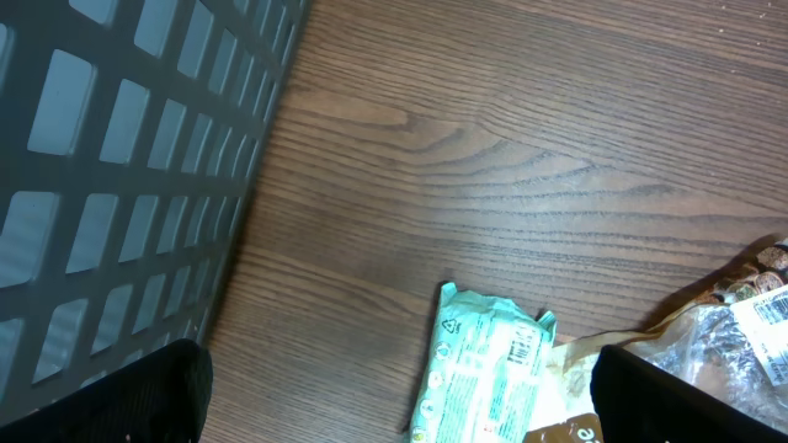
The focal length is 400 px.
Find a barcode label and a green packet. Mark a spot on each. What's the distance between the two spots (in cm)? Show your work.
Barcode label: at (767, 307), depth ~ 23.4 cm
Green packet: at (490, 345), depth ~ 25.8 cm
Difference in the image plane ~ 16.1 cm
Depth difference = 25.8 - 23.4 = 2.4 cm
Straight-line distance = sqrt(difference in the image plane**2 + depth difference**2) = sqrt(16.1**2 + 2.4**2) = 16.3 cm
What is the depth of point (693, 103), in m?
0.267
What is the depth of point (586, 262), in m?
0.275
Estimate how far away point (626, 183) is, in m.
0.272
